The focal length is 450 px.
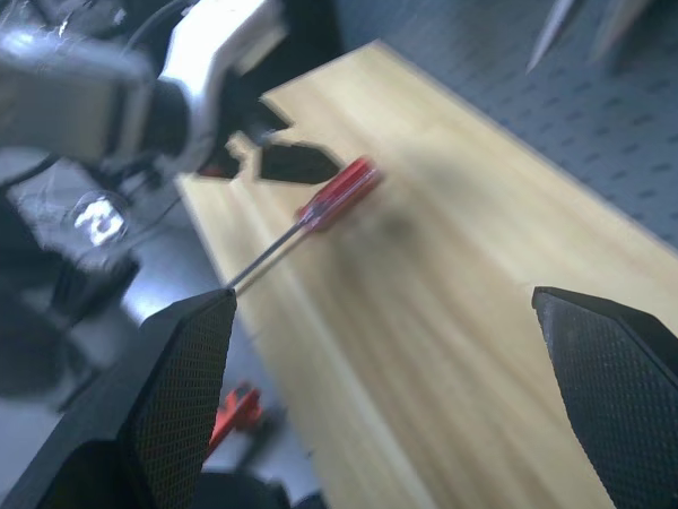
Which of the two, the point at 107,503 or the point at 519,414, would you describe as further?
the point at 519,414

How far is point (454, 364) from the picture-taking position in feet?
0.948

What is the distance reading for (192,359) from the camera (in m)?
0.078

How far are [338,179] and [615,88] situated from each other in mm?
212

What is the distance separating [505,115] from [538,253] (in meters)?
0.150

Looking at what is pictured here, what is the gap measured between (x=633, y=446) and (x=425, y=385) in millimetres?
222

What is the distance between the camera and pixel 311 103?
0.508 metres

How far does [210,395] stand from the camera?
0.086 metres

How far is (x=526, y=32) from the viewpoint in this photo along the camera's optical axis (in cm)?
33.7

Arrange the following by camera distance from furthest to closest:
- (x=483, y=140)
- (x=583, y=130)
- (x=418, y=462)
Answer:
(x=483, y=140), (x=583, y=130), (x=418, y=462)

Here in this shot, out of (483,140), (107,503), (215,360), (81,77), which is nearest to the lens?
(107,503)

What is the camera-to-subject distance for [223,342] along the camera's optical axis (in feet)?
0.307

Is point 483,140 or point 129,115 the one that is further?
point 483,140

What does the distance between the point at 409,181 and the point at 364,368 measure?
7.03 inches

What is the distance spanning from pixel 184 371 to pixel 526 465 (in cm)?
23.8

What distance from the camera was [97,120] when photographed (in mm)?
223

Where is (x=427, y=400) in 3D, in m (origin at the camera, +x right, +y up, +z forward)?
(0.056, -0.092, 0.279)

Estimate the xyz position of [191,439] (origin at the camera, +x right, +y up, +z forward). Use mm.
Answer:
(-25, -32, 76)

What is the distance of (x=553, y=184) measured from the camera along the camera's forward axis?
0.364 meters

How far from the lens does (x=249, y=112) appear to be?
28.7 cm

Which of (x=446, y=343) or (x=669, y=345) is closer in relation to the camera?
(x=669, y=345)

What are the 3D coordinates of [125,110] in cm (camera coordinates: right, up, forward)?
(-11.1, 7.5, 23.1)

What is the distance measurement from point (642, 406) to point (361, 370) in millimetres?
241
